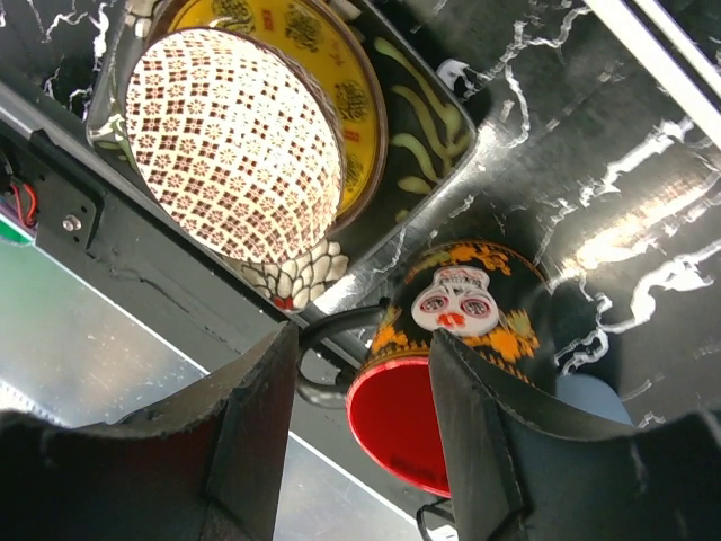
Considering only the image's vertical axis, the way the black-orange mug lies from the yellow-and-dark plate at (304, 28) is down.
The horizontal direction the yellow-and-dark plate at (304, 28) must move in the image to reach the black-orange mug is right.
